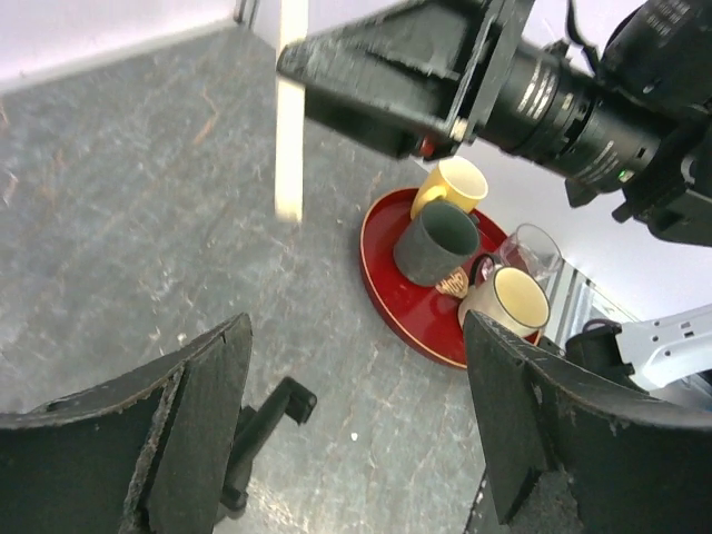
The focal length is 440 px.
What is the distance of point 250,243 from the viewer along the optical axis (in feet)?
1.733

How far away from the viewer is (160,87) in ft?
1.977

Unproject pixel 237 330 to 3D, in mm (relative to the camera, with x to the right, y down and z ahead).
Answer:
(-39, 19, 134)

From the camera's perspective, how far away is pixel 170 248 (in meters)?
0.479

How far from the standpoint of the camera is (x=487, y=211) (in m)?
0.800

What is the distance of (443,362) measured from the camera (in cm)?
53.5

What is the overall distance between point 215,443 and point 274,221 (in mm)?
466

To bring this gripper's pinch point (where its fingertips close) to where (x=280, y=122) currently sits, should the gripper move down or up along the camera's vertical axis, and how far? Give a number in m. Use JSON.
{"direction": "up", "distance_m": 0.085}

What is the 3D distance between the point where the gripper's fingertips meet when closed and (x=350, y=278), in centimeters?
41.6

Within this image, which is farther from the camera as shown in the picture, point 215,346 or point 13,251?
point 13,251

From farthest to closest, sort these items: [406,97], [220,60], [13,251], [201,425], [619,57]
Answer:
1. [220,60]
2. [13,251]
3. [619,57]
4. [406,97]
5. [201,425]

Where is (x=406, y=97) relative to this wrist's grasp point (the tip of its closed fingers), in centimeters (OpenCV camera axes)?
(2.2, -9.7, 4.9)

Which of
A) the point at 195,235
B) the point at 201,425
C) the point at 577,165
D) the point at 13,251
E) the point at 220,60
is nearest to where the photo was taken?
the point at 201,425

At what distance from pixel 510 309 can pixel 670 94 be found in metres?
0.343

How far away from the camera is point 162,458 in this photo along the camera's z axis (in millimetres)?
84

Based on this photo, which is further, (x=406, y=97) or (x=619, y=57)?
(x=619, y=57)

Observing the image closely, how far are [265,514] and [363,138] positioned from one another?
32.9cm

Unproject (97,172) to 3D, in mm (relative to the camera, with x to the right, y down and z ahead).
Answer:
(-301, -108, 489)

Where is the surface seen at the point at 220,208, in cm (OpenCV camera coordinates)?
(-17.5, -7.4, 53.6)

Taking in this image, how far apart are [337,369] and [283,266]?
5.56 inches

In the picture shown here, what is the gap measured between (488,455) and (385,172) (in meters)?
0.629

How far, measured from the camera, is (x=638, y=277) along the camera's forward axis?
0.751 meters

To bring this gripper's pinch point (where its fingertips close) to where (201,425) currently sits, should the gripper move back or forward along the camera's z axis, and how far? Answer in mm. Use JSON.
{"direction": "back", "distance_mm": 45}

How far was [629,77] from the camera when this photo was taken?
0.218 meters

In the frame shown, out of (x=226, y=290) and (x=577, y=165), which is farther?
(x=226, y=290)

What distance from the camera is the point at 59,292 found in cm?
40.7

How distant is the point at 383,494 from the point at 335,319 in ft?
0.637
